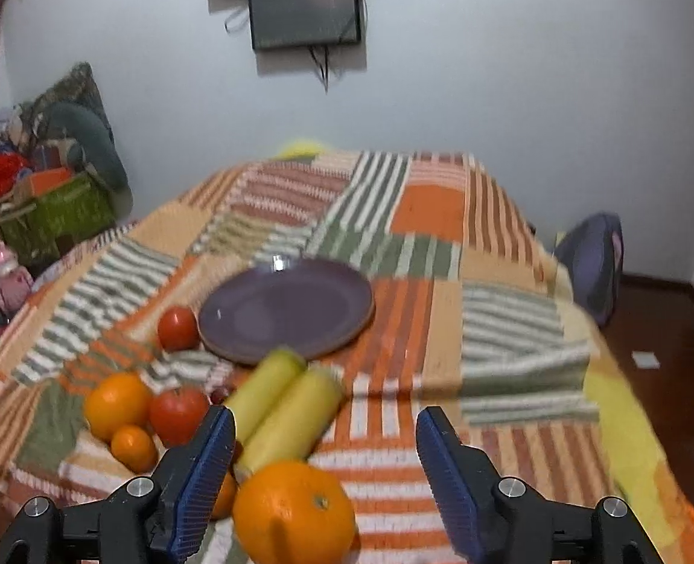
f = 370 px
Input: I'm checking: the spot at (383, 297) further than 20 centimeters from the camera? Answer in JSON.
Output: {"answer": true}
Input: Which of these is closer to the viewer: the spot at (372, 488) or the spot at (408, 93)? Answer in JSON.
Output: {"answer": "spot at (372, 488)"}
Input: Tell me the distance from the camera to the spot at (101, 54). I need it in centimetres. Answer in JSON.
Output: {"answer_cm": 117.7}
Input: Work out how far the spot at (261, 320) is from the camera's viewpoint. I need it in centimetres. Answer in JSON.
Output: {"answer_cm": 39.4}
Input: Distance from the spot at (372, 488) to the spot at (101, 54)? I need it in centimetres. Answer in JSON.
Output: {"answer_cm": 188.6}
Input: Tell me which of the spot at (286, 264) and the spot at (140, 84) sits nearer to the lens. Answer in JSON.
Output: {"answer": "spot at (286, 264)"}
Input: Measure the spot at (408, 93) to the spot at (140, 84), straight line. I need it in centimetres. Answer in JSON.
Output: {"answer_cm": 111.0}
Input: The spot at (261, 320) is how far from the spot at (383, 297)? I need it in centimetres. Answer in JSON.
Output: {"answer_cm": 13.9}
